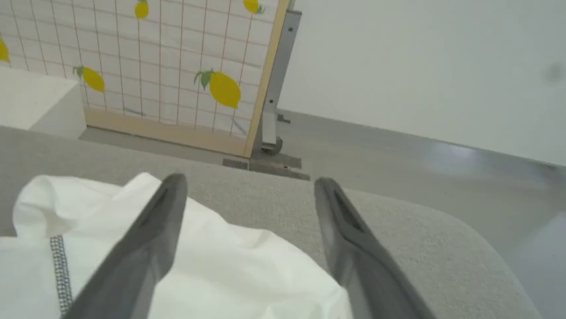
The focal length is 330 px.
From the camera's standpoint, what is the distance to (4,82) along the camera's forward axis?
27.00 inches

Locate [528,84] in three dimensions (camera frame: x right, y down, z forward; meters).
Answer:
(0.674, -0.206, 0.973)

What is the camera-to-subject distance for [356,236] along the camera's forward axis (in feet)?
0.281

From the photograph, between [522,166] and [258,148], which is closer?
[258,148]

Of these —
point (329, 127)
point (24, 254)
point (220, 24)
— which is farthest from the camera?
point (329, 127)

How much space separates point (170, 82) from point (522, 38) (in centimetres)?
89.5

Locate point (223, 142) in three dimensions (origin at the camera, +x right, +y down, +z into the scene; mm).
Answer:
(-164, -45, 880)

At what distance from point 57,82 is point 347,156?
2.741ft

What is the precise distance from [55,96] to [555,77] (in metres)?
1.296

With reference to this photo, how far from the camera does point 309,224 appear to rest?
319mm

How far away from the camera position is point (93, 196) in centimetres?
20.4

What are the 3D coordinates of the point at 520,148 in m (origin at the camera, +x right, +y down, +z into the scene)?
(0.742, -0.036, 1.113)

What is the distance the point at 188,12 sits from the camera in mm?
659

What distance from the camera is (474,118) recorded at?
3.429ft

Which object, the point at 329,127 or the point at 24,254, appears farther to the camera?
the point at 329,127

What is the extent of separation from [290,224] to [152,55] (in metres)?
0.592

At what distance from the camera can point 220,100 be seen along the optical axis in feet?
2.602

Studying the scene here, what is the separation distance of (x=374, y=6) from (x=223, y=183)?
70.2cm

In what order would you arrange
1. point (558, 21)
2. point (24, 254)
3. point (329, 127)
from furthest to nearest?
point (329, 127), point (558, 21), point (24, 254)

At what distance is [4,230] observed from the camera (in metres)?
0.218

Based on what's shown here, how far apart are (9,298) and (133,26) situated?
65.2 centimetres

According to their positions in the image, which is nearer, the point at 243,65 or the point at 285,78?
the point at 243,65

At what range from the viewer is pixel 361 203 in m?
0.373
